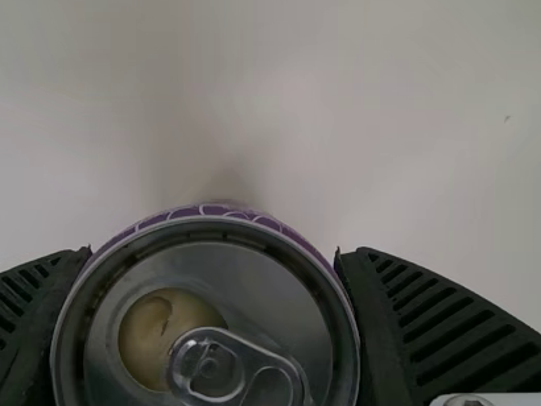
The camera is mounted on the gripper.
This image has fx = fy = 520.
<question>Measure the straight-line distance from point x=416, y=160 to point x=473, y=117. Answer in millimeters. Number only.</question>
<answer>34</answer>
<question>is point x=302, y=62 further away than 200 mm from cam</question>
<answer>yes</answer>
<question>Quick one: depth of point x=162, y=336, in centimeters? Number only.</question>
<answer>8.9</answer>
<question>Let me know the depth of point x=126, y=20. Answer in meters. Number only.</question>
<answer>0.237</answer>
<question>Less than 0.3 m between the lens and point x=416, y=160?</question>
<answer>yes</answer>
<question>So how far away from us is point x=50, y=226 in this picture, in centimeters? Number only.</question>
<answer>23.6</answer>
